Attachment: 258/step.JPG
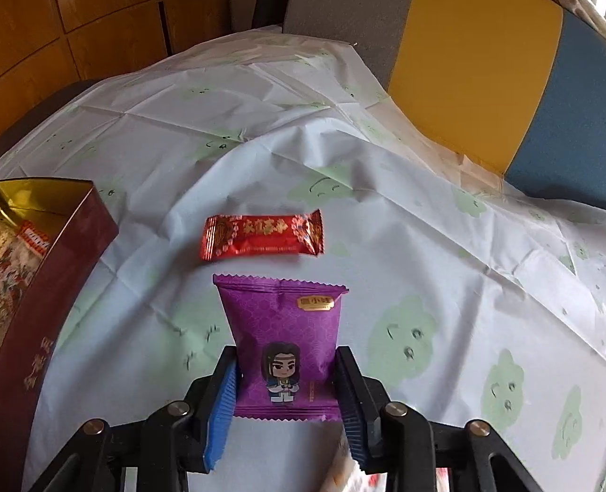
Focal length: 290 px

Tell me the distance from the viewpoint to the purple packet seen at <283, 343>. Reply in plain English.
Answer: Looking through the camera, the purple packet seen at <283, 343> is about 9.3 cm away.
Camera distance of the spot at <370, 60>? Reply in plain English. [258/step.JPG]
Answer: The spot at <370, 60> appears at a camera distance of 64.1 cm.
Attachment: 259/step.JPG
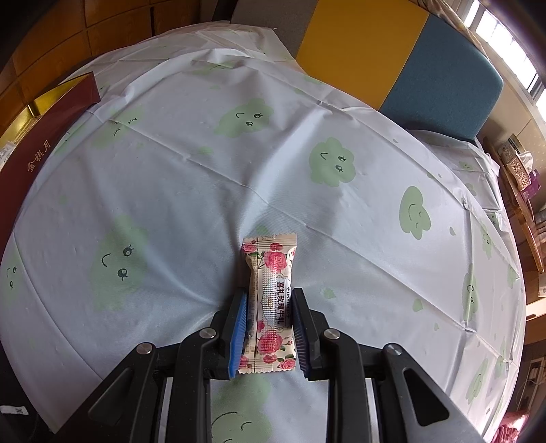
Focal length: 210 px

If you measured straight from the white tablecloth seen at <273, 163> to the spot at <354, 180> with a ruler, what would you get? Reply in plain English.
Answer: The distance of the white tablecloth seen at <273, 163> from the spot at <354, 180> is about 7.3 cm.
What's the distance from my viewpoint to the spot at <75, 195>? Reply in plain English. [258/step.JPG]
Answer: The z-distance from the camera to the spot at <75, 195> is 18.3 cm.
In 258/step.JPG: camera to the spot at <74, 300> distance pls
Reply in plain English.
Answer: In camera coordinates, the spot at <74, 300> has a depth of 15.7 cm.
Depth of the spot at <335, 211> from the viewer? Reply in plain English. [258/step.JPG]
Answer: The camera is separated from the spot at <335, 211> by 21.9 cm.
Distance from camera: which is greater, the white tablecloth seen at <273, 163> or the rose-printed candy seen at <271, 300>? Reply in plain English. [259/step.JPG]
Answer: As for the white tablecloth seen at <273, 163> and the rose-printed candy seen at <271, 300>, the farther away is the white tablecloth.
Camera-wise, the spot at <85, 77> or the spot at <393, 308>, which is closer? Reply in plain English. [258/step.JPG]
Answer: Between the spot at <85, 77> and the spot at <393, 308>, the one that comes first in depth is the spot at <393, 308>.
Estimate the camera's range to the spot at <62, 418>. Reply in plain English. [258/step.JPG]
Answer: Measured from the camera, the spot at <62, 418> is 11.5 cm away.
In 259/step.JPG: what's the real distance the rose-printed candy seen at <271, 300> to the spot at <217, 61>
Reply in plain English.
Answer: The 3D distance between the rose-printed candy seen at <271, 300> and the spot at <217, 61> comes to 32.9 cm.
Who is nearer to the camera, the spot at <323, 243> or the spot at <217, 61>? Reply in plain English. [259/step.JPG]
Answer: Between the spot at <323, 243> and the spot at <217, 61>, the one that comes first in depth is the spot at <323, 243>.
